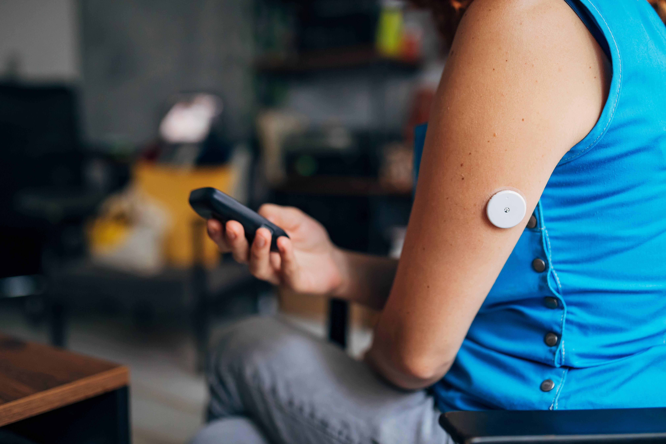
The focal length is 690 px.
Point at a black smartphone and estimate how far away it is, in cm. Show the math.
Pixel: (232, 211)
Edges: (190, 193), (288, 237)
Span in pixels = √((288 - 190)² + (237 - 193)²) = 107 px
Actual span ≈ 11.5 cm
Distance = focal length · actual span / span in pixels = 690 · 11.5 / 107 = 74.2 cm
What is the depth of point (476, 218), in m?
0.622
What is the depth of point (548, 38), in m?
0.603
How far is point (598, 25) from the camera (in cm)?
61.3
